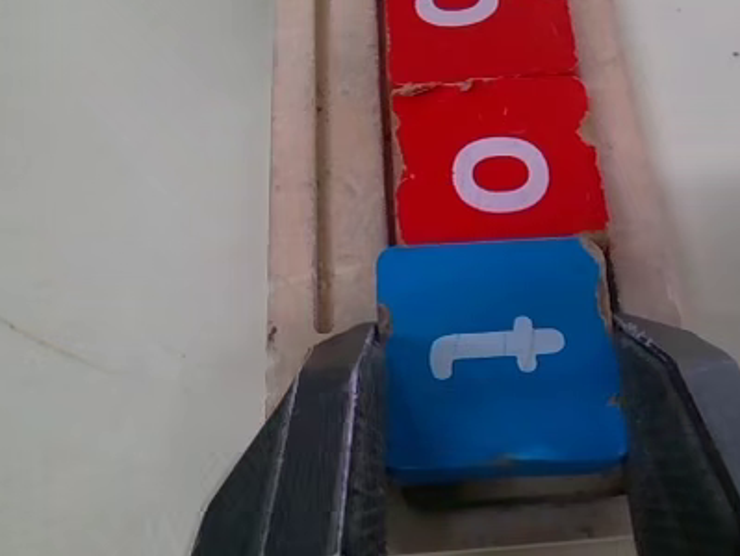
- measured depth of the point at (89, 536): 0.111 m.
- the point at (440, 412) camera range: 0.090 m.
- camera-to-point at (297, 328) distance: 0.111 m.
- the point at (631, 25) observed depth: 0.137 m.
